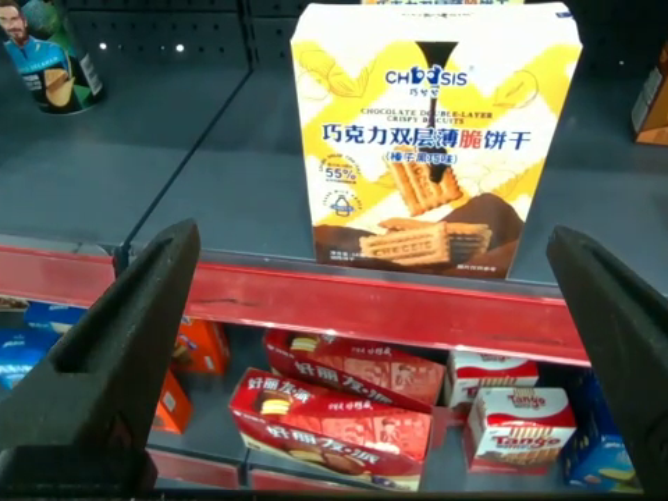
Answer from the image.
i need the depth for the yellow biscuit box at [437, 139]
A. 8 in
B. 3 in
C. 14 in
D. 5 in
A
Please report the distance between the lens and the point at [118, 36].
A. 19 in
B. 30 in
A
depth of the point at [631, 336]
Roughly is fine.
3 in
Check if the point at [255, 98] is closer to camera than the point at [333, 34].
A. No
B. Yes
A
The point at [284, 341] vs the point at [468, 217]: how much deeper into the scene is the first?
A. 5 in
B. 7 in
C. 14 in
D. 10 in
C
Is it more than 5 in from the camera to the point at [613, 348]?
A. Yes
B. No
B
